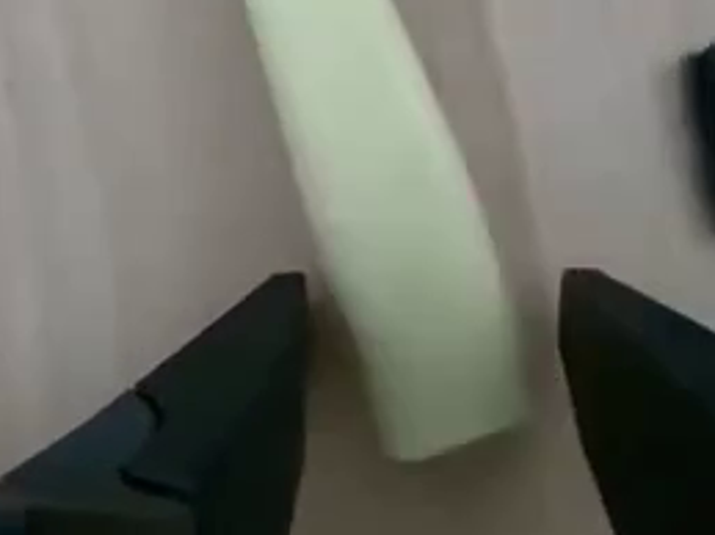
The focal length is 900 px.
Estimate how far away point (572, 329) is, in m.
0.100
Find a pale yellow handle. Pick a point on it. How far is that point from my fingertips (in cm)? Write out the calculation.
Where the fingertips would meet: at (424, 302), depth ~ 11.0 cm
Pale yellow handle: at (409, 260), depth ~ 10.8 cm
Forward = object depth - fingertip depth = 10.8 - 11.0 = -0.2 cm
Right of the fingertips ~ -0.2 cm
Down from the fingertips ~ -0.5 cm
Straight-line distance = sqrt(forward**2 + right**2 + down**2) = sqrt((-0.2)**2 + (-0.2)**2 + (-0.5)**2) = 0.6 cm
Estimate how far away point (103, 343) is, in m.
0.109
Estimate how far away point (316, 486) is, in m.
0.107
